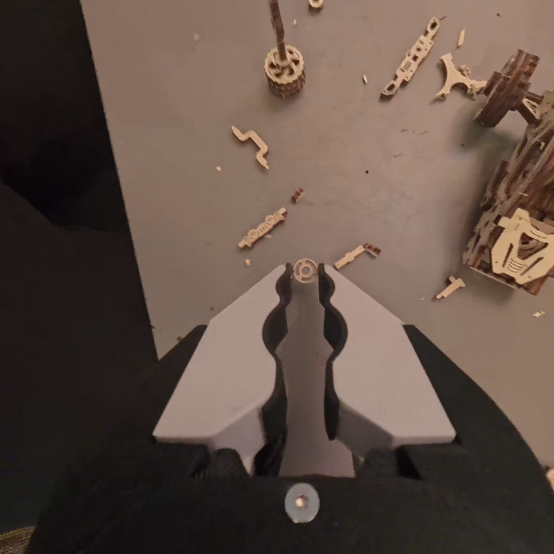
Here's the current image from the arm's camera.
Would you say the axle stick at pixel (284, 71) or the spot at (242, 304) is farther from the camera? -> the axle stick at pixel (284, 71)
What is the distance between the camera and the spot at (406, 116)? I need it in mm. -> 173 mm
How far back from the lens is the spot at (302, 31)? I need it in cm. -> 18.9 cm
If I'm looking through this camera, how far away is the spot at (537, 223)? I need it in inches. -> 5.3 in
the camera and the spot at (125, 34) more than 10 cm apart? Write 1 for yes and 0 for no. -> 1
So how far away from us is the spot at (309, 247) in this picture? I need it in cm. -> 16.7 cm
